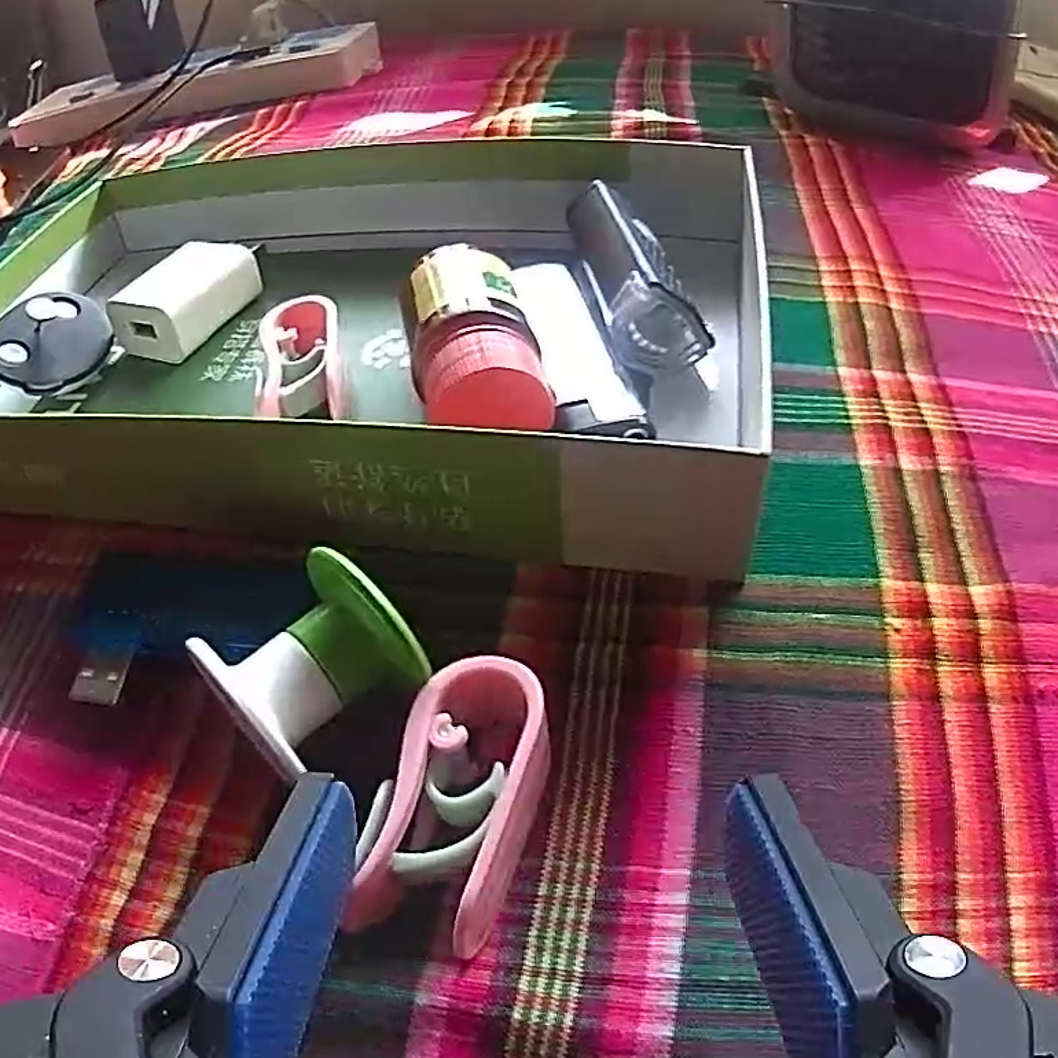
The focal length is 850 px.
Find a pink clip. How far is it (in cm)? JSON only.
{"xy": [480, 704], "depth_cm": 13.8}
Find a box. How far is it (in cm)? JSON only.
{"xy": [671, 506], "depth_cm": 15.5}
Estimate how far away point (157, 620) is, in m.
0.156
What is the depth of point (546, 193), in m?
0.252
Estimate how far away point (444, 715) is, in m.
0.135
